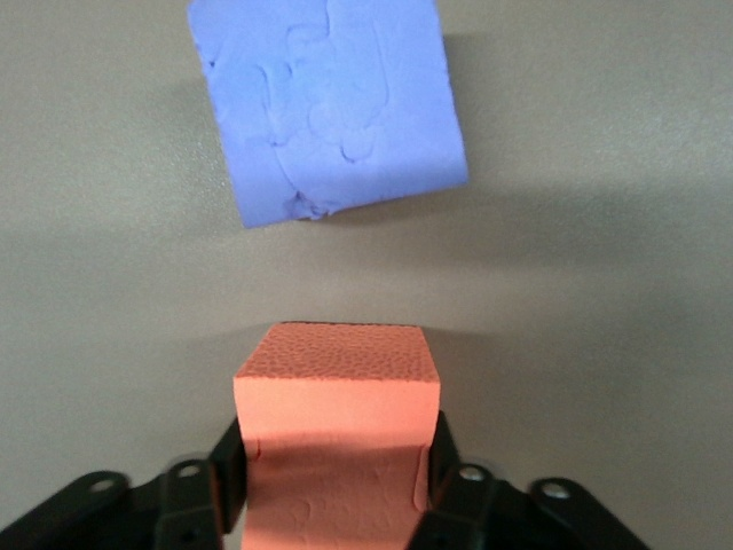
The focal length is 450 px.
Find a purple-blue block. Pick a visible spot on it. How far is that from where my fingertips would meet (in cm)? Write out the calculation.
Where the fingertips would meet: at (342, 447), depth ~ 16.4 cm
Purple-blue block: at (333, 103), depth ~ 11.1 cm
Ahead = object depth - fingertip depth = 11.1 - 16.4 = -5.3 cm
Right of the fingertips ~ 0.1 cm
Down from the fingertips ~ -10.7 cm
Total distance = sqrt(ahead**2 + right**2 + down**2) = sqrt((-5.3)**2 + 0.1**2 + (-10.7)**2) = 11.9 cm
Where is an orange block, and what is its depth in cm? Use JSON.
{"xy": [338, 418], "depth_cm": 13.0}
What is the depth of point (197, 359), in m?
0.189
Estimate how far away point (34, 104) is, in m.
0.173
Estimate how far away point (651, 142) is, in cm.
16.4
